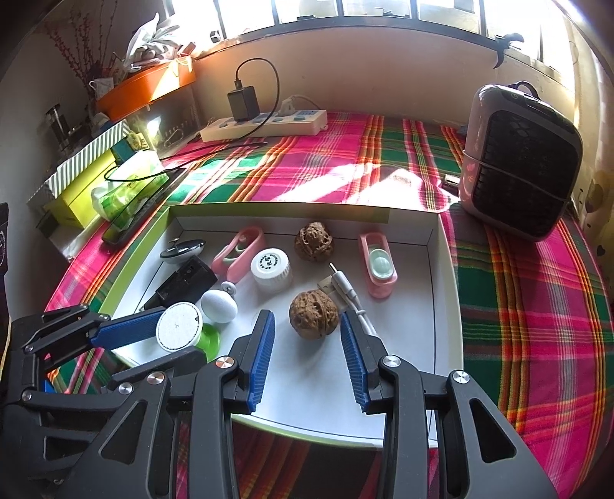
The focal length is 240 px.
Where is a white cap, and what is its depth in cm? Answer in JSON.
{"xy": [271, 271], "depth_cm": 15.6}
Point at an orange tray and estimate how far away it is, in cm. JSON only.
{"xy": [152, 83], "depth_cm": 30.8}
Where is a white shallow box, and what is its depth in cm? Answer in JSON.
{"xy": [307, 399], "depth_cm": 11.8}
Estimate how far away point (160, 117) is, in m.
0.396
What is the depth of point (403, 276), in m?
0.159
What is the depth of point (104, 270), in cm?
21.7
